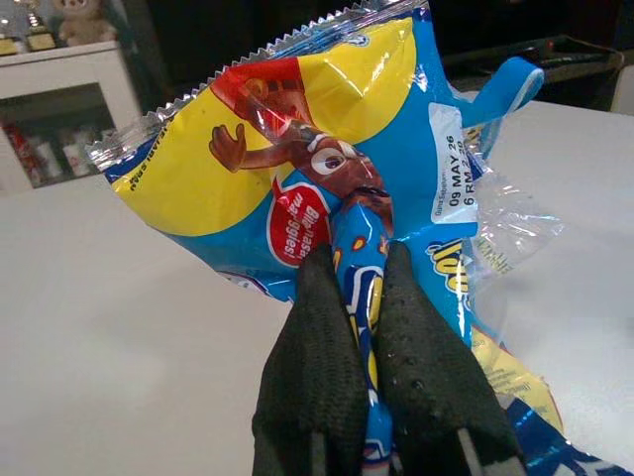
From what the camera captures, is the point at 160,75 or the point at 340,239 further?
the point at 160,75

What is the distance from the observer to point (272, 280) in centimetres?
11.2

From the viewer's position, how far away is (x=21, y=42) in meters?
1.075

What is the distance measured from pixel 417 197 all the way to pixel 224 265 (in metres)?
0.054

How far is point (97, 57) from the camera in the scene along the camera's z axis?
923mm

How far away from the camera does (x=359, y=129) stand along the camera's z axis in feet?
0.318

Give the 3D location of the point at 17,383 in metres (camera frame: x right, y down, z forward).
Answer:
(-0.174, 0.084, 0.234)

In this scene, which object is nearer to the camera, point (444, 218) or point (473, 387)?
point (473, 387)

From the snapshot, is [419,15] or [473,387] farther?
[419,15]

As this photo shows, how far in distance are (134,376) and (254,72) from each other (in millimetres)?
198

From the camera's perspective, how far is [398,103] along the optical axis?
9.9 cm

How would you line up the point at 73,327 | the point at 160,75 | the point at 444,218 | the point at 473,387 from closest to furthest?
1. the point at 473,387
2. the point at 444,218
3. the point at 73,327
4. the point at 160,75

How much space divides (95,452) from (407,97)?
7.93 inches

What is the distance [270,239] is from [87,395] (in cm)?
18.4

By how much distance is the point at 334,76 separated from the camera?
0.091 meters

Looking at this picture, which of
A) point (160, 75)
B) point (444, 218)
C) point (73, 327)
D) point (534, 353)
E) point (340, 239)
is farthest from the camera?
point (160, 75)

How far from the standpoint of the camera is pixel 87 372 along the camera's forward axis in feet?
0.763

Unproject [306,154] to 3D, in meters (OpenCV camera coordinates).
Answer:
(-0.003, -0.019, 0.092)

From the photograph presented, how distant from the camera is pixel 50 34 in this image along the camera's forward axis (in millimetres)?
1092

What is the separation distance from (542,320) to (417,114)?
179mm

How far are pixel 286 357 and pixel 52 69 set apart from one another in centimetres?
110.9

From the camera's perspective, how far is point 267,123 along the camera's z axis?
9.1 cm

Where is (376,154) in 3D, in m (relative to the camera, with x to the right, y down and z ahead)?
(0.015, -0.021, 0.100)
